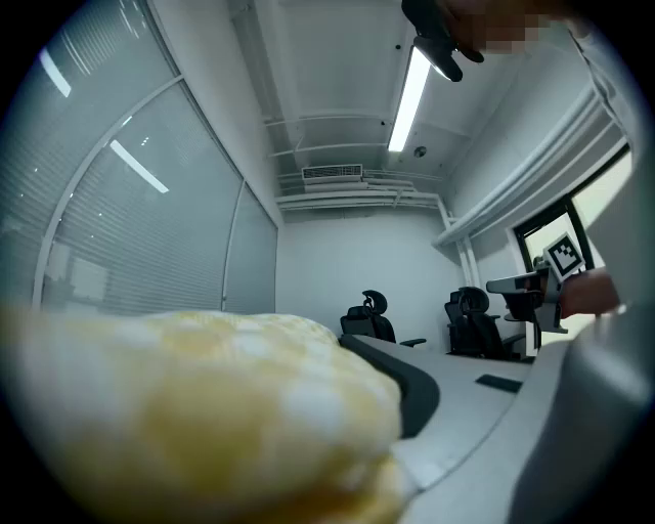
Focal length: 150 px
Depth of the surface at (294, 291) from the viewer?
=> 2.356 metres.
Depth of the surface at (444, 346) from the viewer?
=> 2.017 metres.
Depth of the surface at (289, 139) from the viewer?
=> 2.132 metres.
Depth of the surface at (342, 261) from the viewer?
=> 2.548 metres.
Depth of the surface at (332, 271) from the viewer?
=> 2.489 metres.
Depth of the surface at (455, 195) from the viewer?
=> 2.204 metres.
